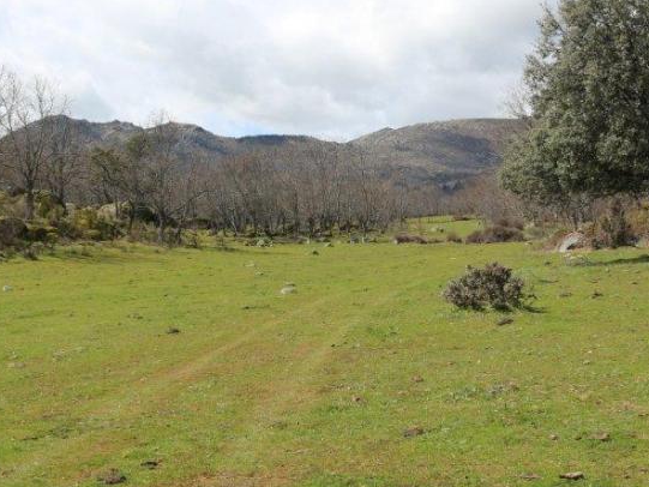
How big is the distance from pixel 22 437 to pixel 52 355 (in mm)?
9232

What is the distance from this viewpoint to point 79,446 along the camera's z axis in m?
13.8

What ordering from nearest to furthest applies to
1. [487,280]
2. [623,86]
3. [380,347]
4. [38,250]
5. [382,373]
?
[382,373] < [380,347] < [487,280] < [623,86] < [38,250]

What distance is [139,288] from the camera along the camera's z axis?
1724 inches

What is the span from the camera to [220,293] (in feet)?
131

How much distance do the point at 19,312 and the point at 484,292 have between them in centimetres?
2156

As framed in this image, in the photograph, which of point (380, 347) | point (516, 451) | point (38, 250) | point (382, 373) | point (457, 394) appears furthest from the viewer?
point (38, 250)

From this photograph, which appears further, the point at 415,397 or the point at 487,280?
the point at 487,280

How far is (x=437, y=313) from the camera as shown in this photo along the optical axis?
26129mm

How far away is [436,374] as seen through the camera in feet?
56.2

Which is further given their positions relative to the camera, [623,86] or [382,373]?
[623,86]

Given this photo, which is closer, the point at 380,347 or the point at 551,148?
the point at 380,347

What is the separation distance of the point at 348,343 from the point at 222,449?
9.67 m

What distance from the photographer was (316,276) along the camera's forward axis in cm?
4823

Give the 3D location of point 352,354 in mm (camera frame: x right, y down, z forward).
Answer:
(787, 3179, 20771)

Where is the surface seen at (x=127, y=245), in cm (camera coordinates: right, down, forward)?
(-2059, 18, 7509)

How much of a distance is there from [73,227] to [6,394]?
60.7 meters

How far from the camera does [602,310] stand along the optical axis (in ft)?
78.2

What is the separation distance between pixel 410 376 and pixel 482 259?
38.8m

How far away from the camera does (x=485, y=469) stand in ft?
35.2

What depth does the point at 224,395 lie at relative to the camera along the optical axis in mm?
17298

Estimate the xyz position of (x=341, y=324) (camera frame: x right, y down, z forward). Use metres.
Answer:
(0.61, 2.97, 26.55)

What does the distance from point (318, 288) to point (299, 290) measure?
1.50 meters
